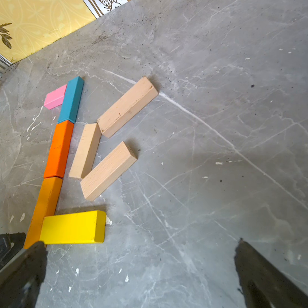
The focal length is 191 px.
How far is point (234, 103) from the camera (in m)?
0.196
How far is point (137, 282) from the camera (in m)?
0.174
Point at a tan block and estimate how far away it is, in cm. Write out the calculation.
Location: (107, 172)
Opposite edges: (83, 194), (129, 150)
Size in the image = √((129 - 83)² + (194 - 150)²) = 64 px
Actual size ≈ 7.7 cm
Depth = focal length · actual size / size in the image = 191 · 7.7 / 64 = 23.0 cm
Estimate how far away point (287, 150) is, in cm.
15.6
